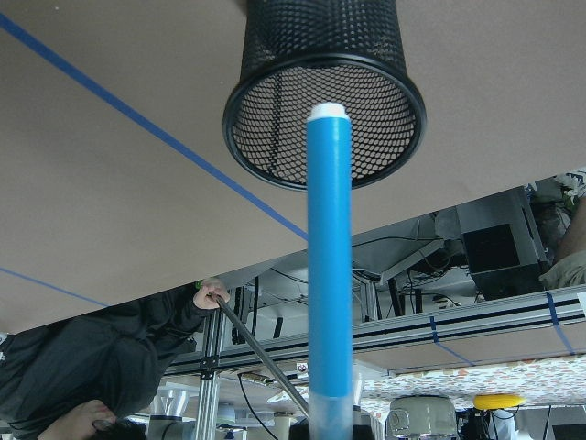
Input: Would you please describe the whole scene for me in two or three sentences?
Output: The view appears upside down, with a blue pen or marker in the foreground and a black mesh cup on a brown tabletop marked with blue tape. A person in dark clothing is near the table, and part of another person is visible at the right edge. Metal framing, cables and other equipment fill the background.
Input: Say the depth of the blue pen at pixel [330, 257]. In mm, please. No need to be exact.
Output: 119mm
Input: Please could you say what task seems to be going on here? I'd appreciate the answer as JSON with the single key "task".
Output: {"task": "placing a blue pen or marker into a black mesh cup, or taking it out"}
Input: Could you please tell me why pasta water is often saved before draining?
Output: Its starch helps thicken sauces.
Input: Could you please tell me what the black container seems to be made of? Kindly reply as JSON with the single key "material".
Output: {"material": "metal mesh"}
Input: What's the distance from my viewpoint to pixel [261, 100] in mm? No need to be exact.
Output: 229mm
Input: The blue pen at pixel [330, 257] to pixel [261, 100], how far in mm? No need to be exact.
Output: 135mm
